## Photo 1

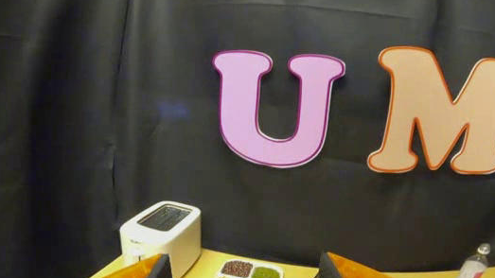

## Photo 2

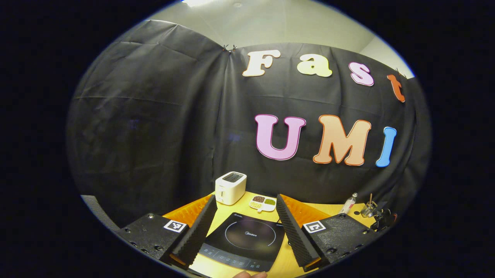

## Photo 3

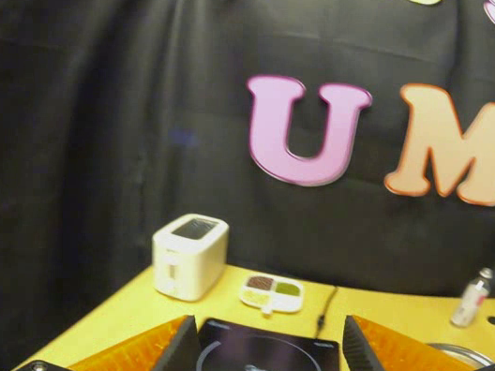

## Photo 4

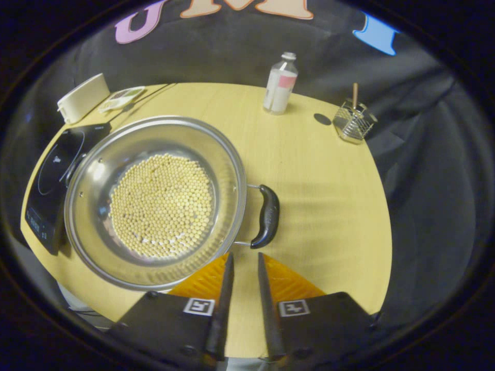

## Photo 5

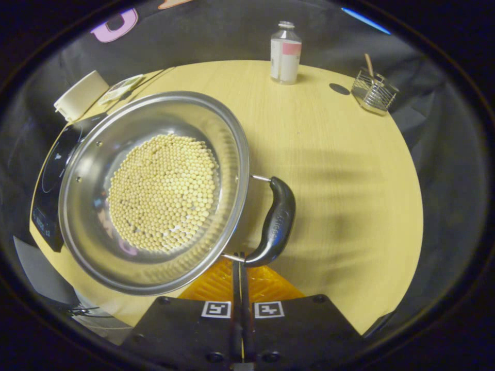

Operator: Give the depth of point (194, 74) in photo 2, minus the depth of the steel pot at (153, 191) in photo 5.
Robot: 44.6 cm
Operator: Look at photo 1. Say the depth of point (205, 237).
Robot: 82.5 cm
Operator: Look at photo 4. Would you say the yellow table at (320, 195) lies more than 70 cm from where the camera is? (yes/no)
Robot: No
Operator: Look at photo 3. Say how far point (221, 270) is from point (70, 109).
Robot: 61.2 cm
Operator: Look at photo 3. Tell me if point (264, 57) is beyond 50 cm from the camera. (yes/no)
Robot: Yes
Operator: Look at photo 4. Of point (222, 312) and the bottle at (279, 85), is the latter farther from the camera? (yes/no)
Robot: Yes
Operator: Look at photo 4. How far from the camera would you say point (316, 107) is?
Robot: 45.3 cm
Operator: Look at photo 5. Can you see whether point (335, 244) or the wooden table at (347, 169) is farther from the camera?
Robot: The wooden table at (347, 169)
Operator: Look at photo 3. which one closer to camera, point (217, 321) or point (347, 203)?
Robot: Point (217, 321)
